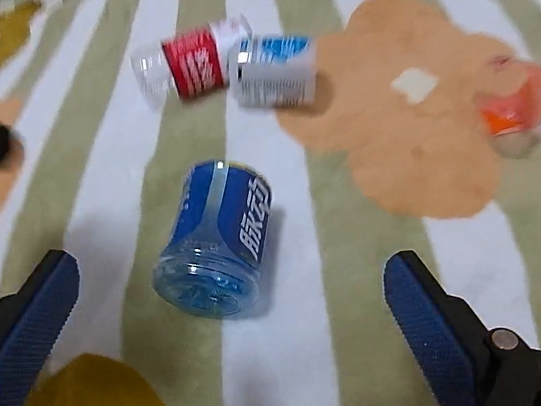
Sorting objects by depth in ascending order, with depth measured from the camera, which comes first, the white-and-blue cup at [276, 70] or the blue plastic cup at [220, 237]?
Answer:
the blue plastic cup
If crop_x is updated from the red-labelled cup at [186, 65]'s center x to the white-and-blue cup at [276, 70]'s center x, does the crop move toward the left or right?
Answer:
right
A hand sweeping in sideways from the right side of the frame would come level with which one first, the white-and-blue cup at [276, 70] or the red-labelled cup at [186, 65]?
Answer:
the white-and-blue cup
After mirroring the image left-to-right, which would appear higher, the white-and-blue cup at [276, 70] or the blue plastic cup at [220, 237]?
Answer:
the white-and-blue cup
